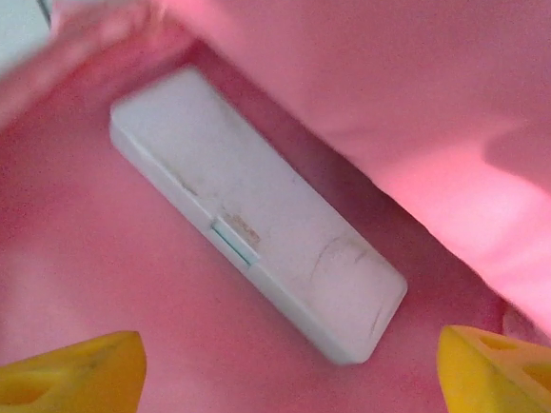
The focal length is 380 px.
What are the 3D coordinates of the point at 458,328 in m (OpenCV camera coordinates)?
(0.042, 0.028, 0.084)

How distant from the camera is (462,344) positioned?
0.262 ft

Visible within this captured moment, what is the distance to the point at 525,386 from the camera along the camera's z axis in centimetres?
6.1

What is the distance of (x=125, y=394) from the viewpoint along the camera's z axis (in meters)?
0.085

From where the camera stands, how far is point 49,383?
0.070m

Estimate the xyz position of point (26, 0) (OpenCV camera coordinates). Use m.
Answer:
(-0.179, -0.148, 0.272)

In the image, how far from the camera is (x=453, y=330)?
0.277 ft

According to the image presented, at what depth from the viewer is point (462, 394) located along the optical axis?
3.17 inches

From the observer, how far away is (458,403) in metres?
0.083

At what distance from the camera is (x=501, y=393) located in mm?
66

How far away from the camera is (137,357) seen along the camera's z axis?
9.2 centimetres
